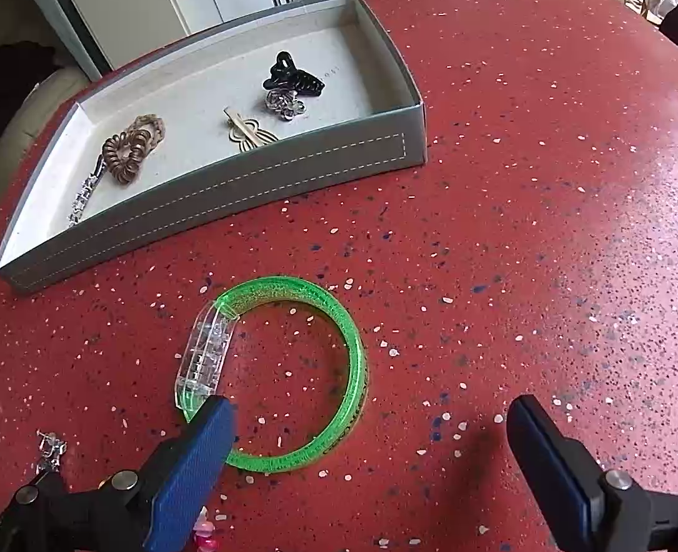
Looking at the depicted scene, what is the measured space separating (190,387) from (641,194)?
0.225 m

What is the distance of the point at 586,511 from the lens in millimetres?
55

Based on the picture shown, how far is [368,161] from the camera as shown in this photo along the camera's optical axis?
176 mm

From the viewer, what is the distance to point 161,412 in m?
0.148

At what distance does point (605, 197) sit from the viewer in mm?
152

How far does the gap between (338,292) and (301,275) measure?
19 mm

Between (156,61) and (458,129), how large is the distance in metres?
0.282

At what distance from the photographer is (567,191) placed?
0.158 meters

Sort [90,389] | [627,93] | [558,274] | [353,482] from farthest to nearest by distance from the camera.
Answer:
[627,93] → [90,389] → [558,274] → [353,482]

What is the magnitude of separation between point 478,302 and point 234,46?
0.305 meters

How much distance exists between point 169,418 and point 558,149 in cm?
22.9

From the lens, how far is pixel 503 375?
0.411ft

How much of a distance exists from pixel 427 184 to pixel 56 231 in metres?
0.270

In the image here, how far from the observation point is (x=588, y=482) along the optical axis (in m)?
0.061

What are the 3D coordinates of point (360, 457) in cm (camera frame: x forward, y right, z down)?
(12.3, 0.7, 6.3)

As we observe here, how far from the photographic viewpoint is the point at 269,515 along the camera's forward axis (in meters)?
0.118

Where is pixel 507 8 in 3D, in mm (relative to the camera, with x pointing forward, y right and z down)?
(273, 151, -256)

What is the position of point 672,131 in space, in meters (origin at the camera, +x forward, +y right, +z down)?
(0.163, 0.209, -0.098)

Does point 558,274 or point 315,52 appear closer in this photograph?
point 558,274

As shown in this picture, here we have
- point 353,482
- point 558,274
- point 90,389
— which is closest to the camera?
point 353,482

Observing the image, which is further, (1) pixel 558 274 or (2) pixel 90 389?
(2) pixel 90 389

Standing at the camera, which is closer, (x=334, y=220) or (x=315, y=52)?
(x=334, y=220)

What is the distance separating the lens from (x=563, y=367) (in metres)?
0.121
